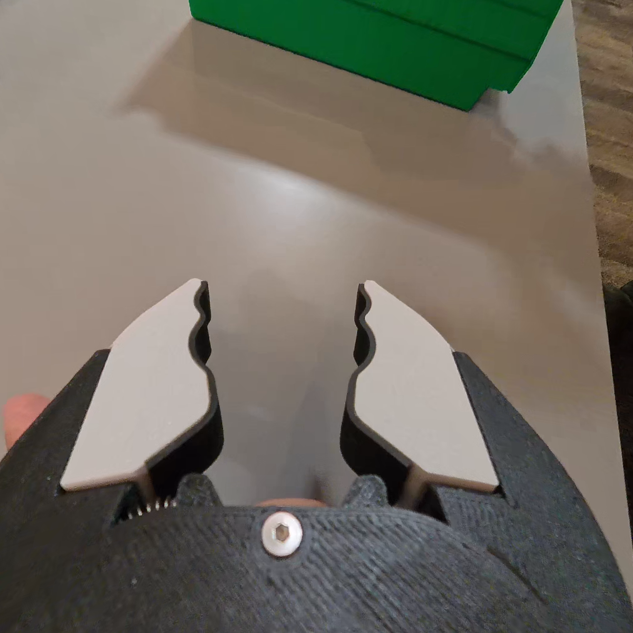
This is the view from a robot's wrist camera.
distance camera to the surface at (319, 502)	0.163 m
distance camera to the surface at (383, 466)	0.071 m
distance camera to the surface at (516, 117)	0.320 m
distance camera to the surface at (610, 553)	0.057 m
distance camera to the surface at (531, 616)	0.046 m
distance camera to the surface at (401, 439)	0.070 m
